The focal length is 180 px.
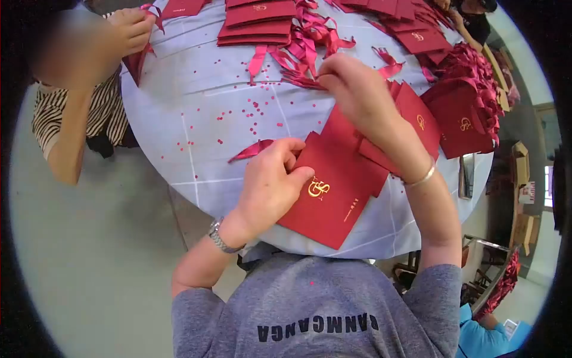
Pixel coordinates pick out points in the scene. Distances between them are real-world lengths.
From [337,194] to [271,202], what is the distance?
0.12 m

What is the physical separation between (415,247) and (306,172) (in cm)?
29.7

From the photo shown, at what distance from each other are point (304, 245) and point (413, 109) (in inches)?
12.41

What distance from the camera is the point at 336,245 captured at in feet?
0.95

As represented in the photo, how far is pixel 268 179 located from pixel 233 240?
0.287 ft

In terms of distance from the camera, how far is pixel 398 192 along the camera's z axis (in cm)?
29.3

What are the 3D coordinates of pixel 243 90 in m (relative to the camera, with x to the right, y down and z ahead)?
(-0.077, -0.165, 0.270)

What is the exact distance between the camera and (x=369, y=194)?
0.941 ft

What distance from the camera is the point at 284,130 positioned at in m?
0.28

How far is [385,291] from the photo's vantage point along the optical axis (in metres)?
0.21

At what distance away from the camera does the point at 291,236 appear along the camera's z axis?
0.921 feet

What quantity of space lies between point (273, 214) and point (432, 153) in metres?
0.31

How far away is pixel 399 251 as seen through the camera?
0.30 metres

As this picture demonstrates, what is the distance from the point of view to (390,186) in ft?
0.96

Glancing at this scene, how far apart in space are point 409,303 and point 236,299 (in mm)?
256

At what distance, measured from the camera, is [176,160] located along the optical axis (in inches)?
10.52

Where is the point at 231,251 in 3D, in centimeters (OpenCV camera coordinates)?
(-7.5, 8.1, 21.9)

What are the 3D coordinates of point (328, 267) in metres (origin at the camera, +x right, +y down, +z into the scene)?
(0.067, 0.136, 0.287)
